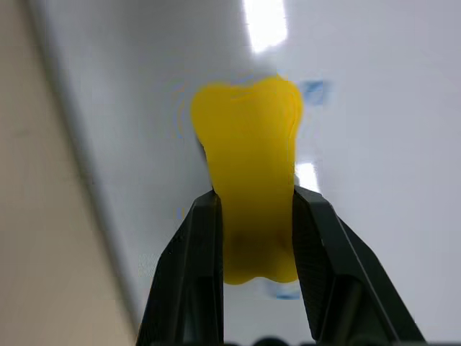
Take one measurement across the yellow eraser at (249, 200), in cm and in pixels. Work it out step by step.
Real size: about 6.1 cm
Edge pixels: (245, 85), (253, 277)
Size in the image = sqrt((253 - 245)^2 + (277 - 85)^2) = 192 px
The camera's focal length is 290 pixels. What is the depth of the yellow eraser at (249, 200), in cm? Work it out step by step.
Depth = focal length * real size / size in the image = 290 * 6.1 / 192 = 9.2 cm
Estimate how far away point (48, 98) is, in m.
0.107
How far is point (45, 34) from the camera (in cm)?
10.1
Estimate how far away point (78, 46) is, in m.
0.103
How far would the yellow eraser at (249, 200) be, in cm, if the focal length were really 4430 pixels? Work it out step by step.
Depth = focal length * real size / size in the image = 4430 * 6.1 / 192 = 140.7 cm
